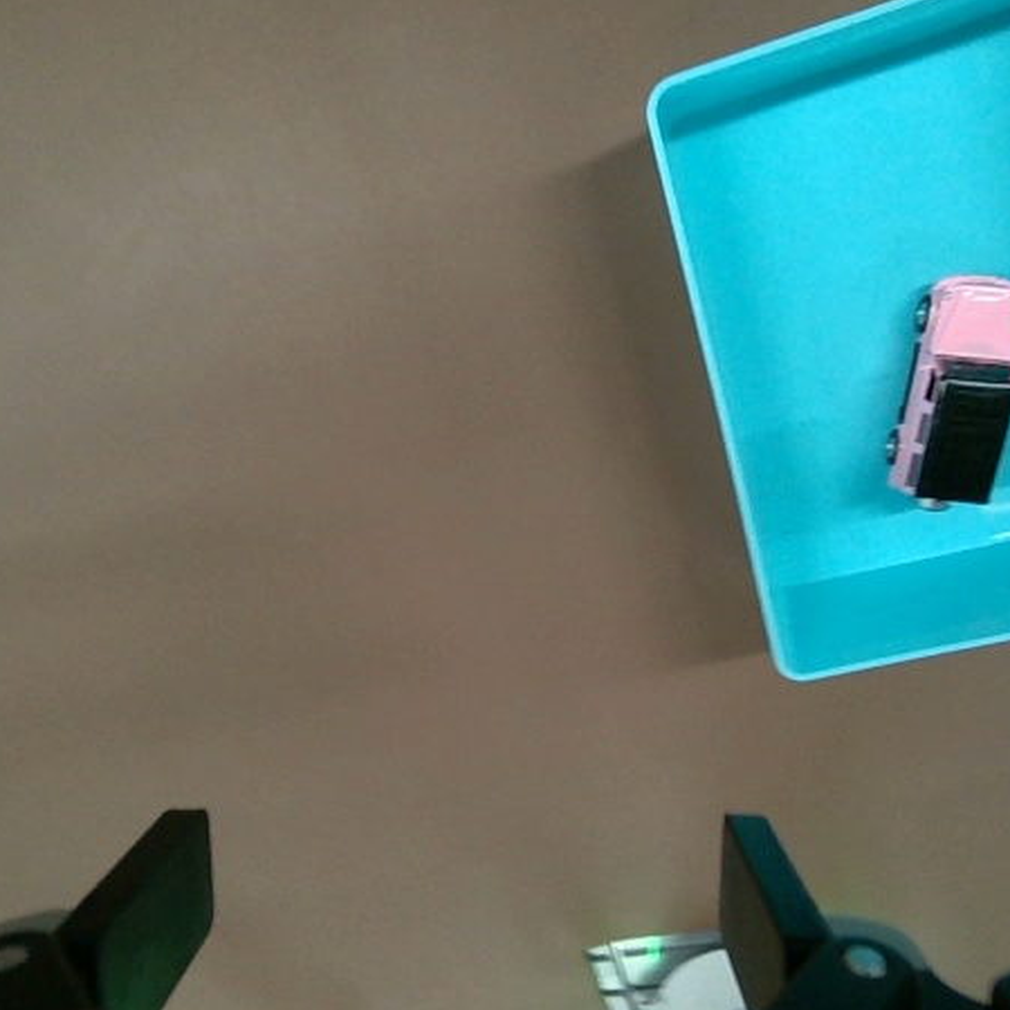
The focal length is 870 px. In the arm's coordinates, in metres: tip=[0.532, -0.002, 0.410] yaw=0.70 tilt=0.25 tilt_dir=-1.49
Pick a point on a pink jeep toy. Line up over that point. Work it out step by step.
Pink jeep toy: pixel (948, 436)
Spot straight below the gripper: (601, 416)
Gap right in the picture ≈ 0.183 m
Gap up in the picture ≈ 0.006 m, ignoring height (the point only appears below the landing spot because of the viewpoint)
Picture right, in the arm's axes = (cos(yaw), sin(yaw)) = (cos(0.70), sin(0.70)) = (0.765, 0.644)
Picture up, in the arm's axes = (-sin(yaw), cos(yaw)) = (-0.644, 0.765)
Move = gap right · picture right + gap up · picture up = 0.183 · (0.765, 0.644) + 0.006 · (-0.644, 0.765) = (0.136, 0.122) m
New position = tip + move = (0.532, -0.002) + (0.136, 0.122) = (0.668, 0.120) m
Distance to move = √(0.136² + 0.122²) = 0.183 m
Lined up before the move (within 0.02 m)? 0.183 ≥ 0.02, so no
